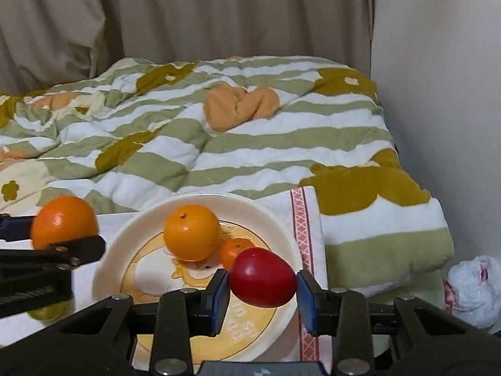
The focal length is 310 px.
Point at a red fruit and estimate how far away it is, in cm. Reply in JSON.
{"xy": [262, 278], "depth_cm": 13.4}
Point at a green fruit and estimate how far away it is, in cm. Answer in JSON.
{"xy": [46, 316], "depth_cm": 25.1}
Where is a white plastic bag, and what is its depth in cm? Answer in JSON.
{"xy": [477, 282], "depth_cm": 52.6}
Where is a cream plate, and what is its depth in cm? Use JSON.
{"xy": [137, 265], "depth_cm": 31.0}
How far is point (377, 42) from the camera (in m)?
1.043
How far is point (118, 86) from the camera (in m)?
1.020
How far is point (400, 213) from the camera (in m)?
0.447
